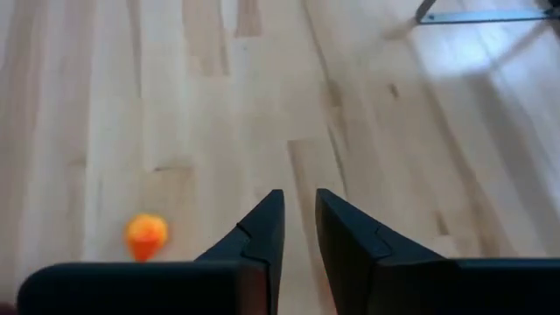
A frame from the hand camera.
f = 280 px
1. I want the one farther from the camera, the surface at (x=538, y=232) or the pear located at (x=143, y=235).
the surface at (x=538, y=232)
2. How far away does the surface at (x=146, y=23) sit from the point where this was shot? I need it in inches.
approximately 12.0 in
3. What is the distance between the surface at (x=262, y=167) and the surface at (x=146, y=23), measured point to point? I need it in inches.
approximately 8.0 in
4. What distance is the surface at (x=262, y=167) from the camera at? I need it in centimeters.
approximately 26.1 cm
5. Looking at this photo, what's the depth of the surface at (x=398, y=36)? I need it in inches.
approximately 13.3 in
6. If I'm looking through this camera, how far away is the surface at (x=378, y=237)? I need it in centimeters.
approximately 6.8 cm
